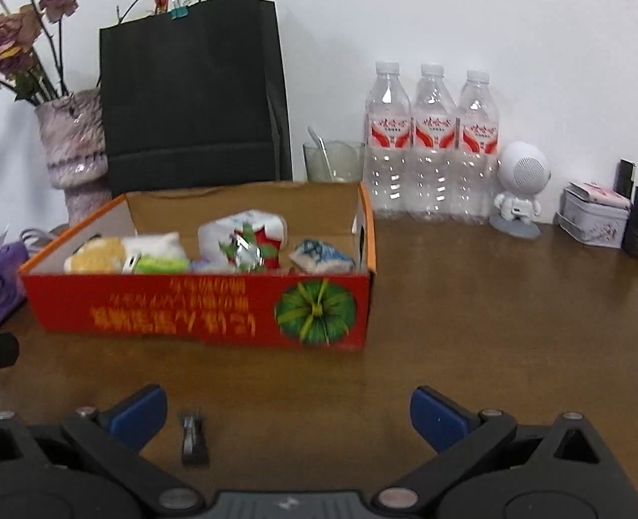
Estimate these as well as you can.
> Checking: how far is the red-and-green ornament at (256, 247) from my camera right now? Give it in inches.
About 13.8 inches
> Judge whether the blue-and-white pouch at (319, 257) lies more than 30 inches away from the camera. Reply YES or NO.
NO
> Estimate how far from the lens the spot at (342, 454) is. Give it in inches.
About 7.8 inches
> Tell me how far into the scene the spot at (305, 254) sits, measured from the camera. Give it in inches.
About 15.7 inches
